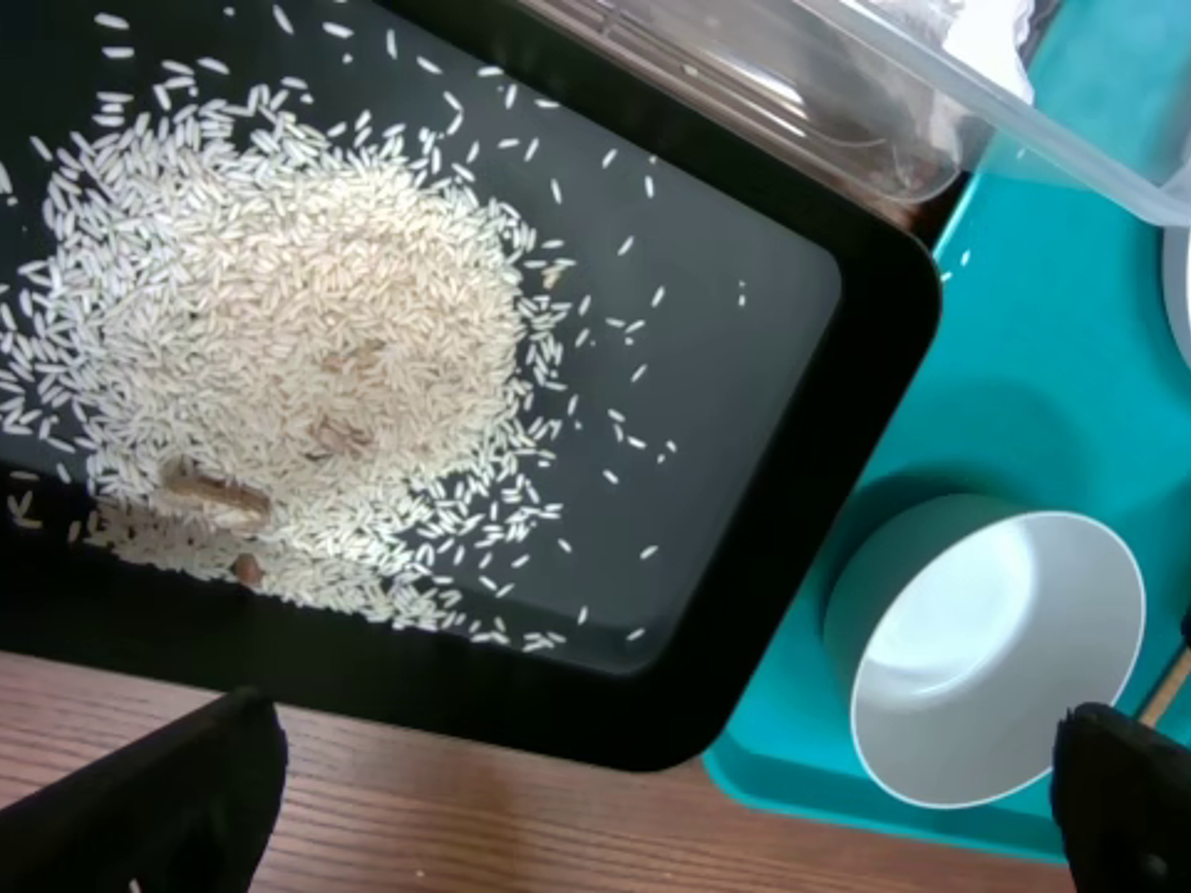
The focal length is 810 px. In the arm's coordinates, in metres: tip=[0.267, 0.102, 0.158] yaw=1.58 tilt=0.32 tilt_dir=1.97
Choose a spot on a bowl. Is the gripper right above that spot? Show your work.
Bowl: at (996, 658)
Where the gripper would land: (508, 386)
Offset right in the image ≈ 0.194 m
Offset up in the image ≈ -0.130 m
Image right, in the arm's axes = (cos(yaw), sin(yaw)) = (cos(1.58), sin(1.58)) = (-0.009, 1.000)
Image up, in the arm's axes = (-sin(yaw), cos(yaw)) = (-1.000, -0.009)
Move = offset right × image right + offset up × image up = 0.194 × (-0.009, 1.000) + (-0.130) × (-1.000, -0.009) = (0.128, 0.195) m
Target = tip + move = (0.267, 0.102) + (0.128, 0.195) = (0.395, 0.297) m
Distance to move = √(0.128² + 0.195²) = 0.233 m
Lined up (within 0.02 m)? 0.233 ≥ 0.02, so no
